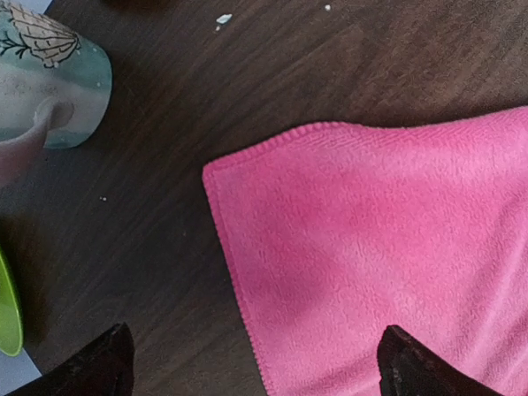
The side of the image the hot pink towel @ x=357, y=230 must move toward to reach the pale glazed mug @ x=37, y=79 is the left.
Sliding the hot pink towel @ x=357, y=230 over to the pale glazed mug @ x=37, y=79 would move it in the image in this vertical direction: up.
